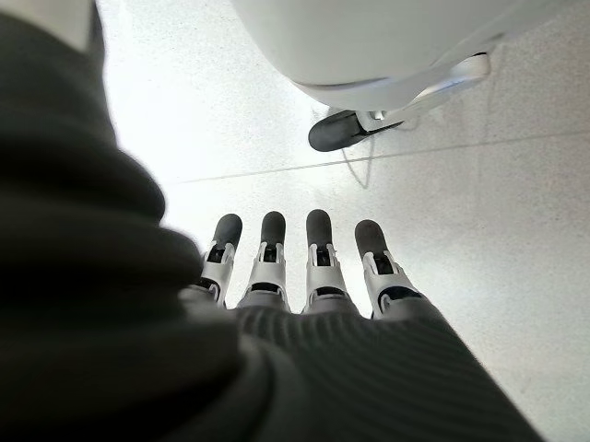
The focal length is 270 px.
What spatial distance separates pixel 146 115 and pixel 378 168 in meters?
0.493

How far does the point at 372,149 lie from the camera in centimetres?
49.7

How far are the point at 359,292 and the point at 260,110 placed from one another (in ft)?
1.369

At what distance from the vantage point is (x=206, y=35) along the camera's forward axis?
1.721 ft

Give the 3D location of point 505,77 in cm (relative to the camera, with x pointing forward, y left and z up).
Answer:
(41.7, -36.5, 22.7)

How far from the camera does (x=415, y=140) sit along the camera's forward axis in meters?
0.472

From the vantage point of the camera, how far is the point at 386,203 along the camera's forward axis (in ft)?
1.679

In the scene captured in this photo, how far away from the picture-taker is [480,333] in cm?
51.8

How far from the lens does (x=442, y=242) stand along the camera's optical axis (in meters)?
0.502

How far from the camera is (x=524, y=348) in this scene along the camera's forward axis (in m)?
0.502

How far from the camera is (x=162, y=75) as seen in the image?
560 mm

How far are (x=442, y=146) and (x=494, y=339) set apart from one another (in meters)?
0.379

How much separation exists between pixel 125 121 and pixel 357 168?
1.663 ft

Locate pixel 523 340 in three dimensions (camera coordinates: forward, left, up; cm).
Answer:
(50.0, -47.1, -21.8)

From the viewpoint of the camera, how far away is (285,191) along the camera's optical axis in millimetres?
558

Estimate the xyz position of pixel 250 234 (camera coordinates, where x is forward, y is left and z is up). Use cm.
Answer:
(59.6, 4.4, -2.4)

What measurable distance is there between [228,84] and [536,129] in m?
0.531

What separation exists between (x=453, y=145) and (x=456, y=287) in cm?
26.3
